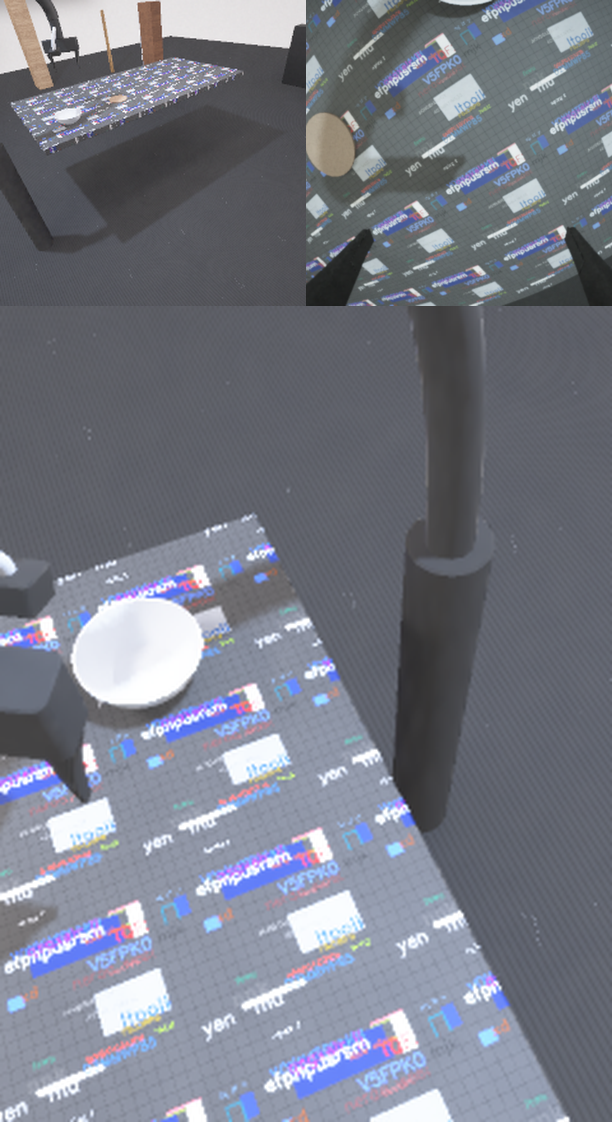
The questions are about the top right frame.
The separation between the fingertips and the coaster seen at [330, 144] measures 28 cm.
